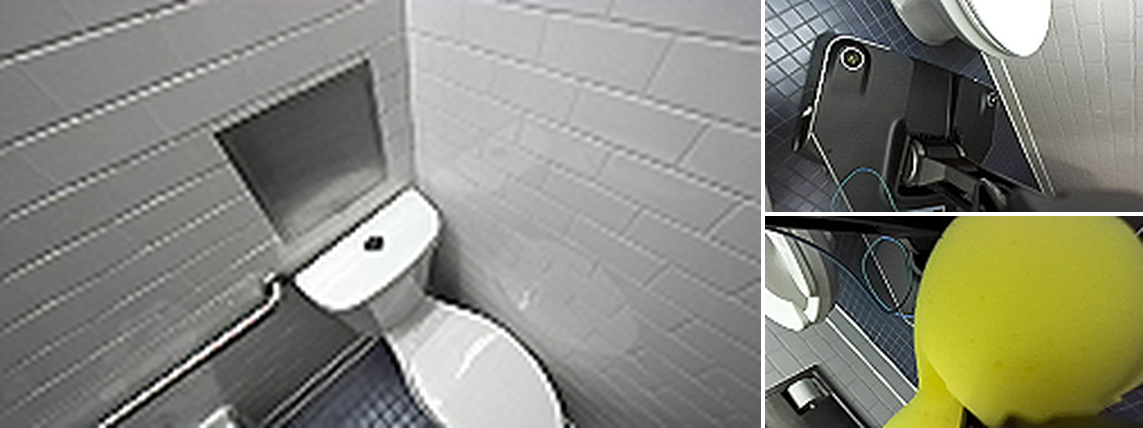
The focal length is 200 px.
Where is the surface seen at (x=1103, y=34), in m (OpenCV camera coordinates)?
(0.540, -0.272, 0.710)

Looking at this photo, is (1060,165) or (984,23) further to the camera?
(1060,165)

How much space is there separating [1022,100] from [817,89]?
113.0 cm

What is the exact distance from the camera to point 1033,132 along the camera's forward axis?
4.687ft

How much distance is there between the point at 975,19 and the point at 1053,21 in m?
0.475

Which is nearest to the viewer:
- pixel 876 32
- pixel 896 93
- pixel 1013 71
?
pixel 896 93

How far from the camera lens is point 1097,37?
0.730m

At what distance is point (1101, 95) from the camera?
0.877 meters

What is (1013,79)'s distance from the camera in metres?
1.226

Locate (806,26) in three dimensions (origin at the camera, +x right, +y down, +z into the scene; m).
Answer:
(-0.428, -0.254, 0.595)

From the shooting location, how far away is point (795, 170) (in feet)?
2.102

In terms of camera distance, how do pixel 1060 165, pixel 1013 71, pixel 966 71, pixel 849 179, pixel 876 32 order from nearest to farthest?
1. pixel 849 179
2. pixel 876 32
3. pixel 966 71
4. pixel 1013 71
5. pixel 1060 165

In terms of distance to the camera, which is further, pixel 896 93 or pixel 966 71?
pixel 966 71

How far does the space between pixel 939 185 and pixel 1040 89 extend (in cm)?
87.8

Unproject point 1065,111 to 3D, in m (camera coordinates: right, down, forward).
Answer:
(0.617, -0.001, 1.089)

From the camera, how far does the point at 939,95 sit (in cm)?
69.8

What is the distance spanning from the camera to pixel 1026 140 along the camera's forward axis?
1587 mm

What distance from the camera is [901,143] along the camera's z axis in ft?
1.785

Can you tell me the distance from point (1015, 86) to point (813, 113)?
3.549 feet

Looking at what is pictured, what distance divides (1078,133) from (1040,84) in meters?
0.361

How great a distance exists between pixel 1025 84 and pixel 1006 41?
2.200ft

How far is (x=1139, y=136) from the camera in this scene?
0.880 meters

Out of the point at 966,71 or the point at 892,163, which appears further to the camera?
the point at 966,71
